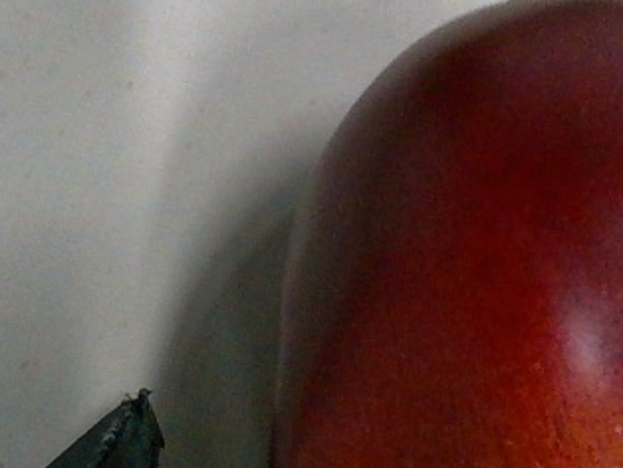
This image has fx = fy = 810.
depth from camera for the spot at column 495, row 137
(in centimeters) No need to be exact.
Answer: The spot at column 495, row 137 appears at a camera distance of 7 cm.
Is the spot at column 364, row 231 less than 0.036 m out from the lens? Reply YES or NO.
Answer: NO
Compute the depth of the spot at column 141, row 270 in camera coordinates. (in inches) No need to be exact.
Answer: In this image, the depth of the spot at column 141, row 270 is roughly 4 in.
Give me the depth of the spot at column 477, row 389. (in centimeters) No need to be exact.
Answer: The camera is separated from the spot at column 477, row 389 by 6 cm.
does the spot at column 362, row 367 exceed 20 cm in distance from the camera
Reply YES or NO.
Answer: NO
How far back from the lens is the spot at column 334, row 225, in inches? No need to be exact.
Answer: Measured from the camera, the spot at column 334, row 225 is 3 in away.
